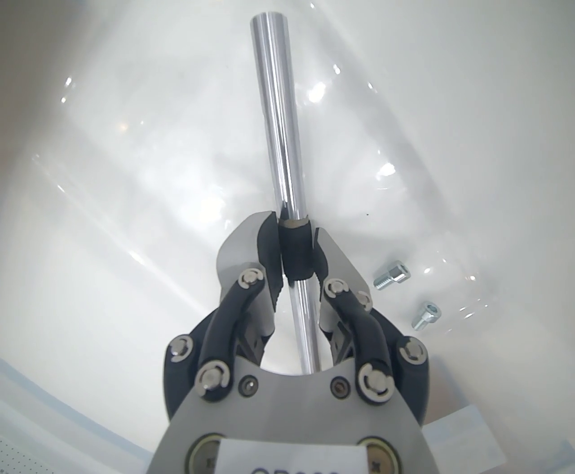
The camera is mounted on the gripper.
viewer distance to the steel rod at 280,135 - 10.3 cm
the point at 154,158/the point at 168,245 farther from lens - The point at 168,245
the point at 182,353 z-depth - 7.1 cm
